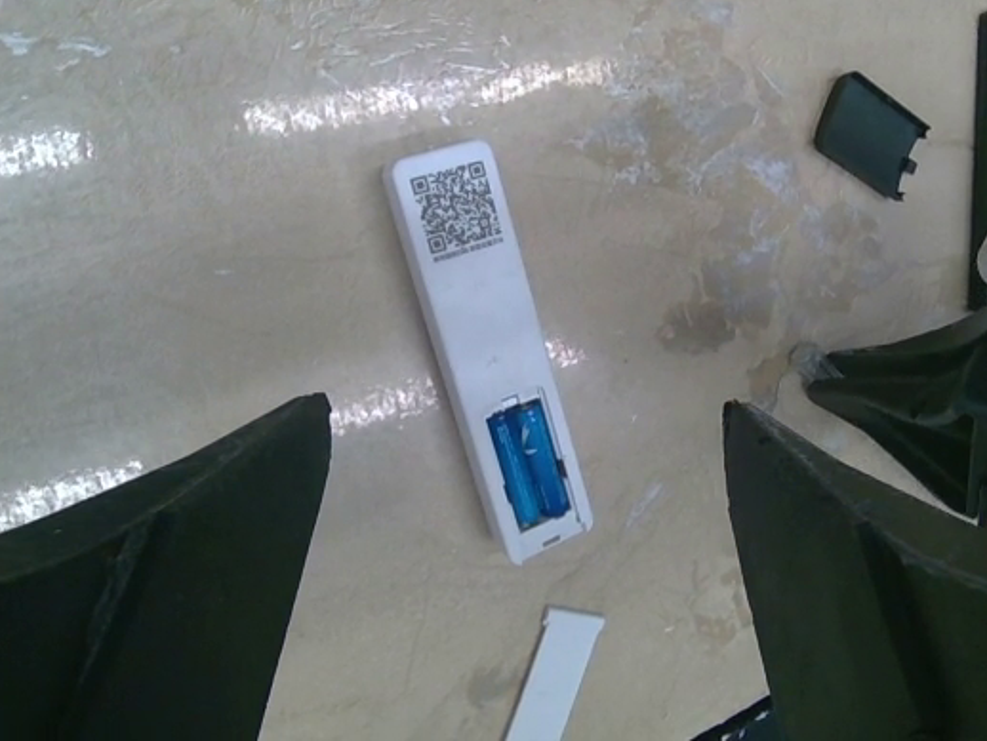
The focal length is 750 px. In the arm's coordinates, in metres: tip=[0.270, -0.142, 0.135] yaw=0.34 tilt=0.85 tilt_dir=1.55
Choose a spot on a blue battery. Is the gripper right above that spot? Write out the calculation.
Blue battery: pixel (507, 444)
Going straight down, the gripper lands at: (404, 339)
Error right in the image ≈ 0.032 m
Error up in the image ≈ -0.036 m
Image right, in the arm's axes = (cos(yaw), sin(yaw)) = (cos(0.34), sin(0.34)) = (0.943, 0.333)
Image up, in the arm's axes = (-sin(yaw), cos(yaw)) = (-0.333, 0.943)
Move = error right × image right + error up × image up = 0.032 × (0.943, 0.333) + (-0.036) × (-0.333, 0.943) = (0.042, -0.023) m
New position = tip + move = (0.270, -0.142) + (0.042, -0.023) = (0.312, -0.165) m
Length of the move = √(0.042² + (-0.023)²) = 0.048 m
Lined up (within 0.02 m)? 0.048 ≥ 0.02, so no
